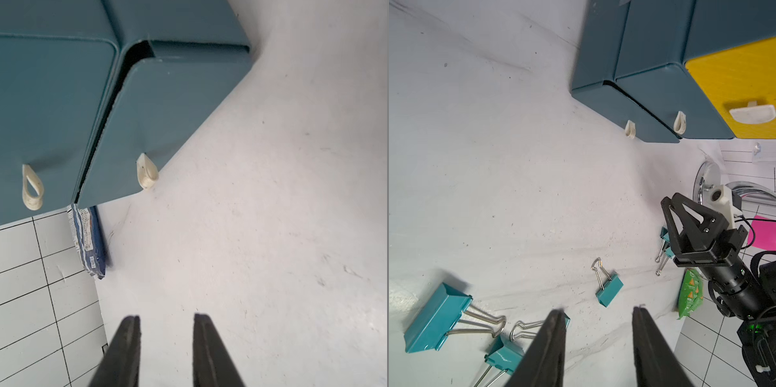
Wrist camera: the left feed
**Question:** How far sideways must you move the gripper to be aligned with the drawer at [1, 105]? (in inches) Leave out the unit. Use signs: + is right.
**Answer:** -2.6

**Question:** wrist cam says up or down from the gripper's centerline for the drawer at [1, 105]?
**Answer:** up

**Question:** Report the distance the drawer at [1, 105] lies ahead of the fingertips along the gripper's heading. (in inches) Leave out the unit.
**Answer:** 1.6

